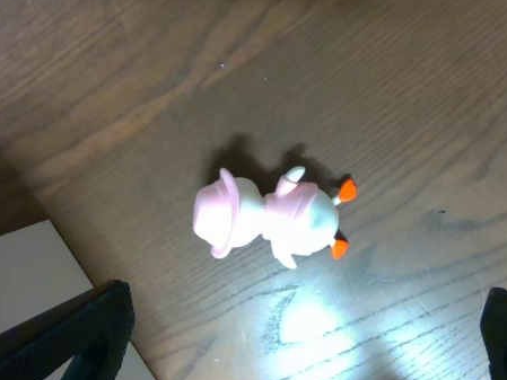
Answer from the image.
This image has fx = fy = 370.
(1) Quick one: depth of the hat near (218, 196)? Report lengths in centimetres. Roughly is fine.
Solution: 25
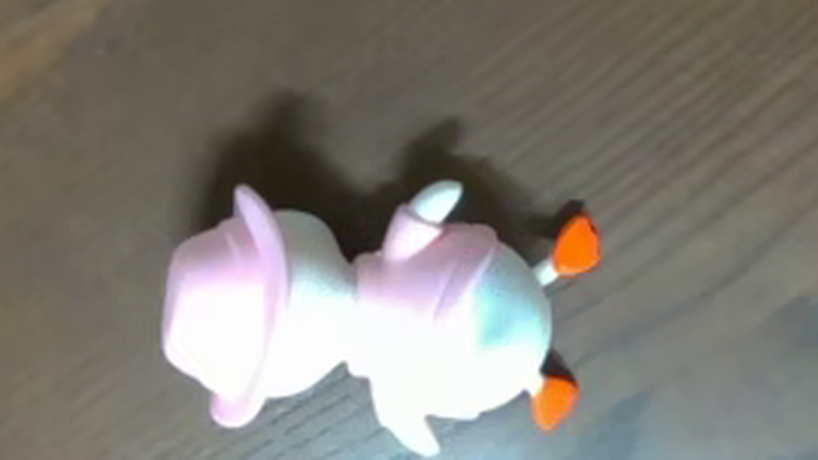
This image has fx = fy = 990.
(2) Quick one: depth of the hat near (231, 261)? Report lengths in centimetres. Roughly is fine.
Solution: 26
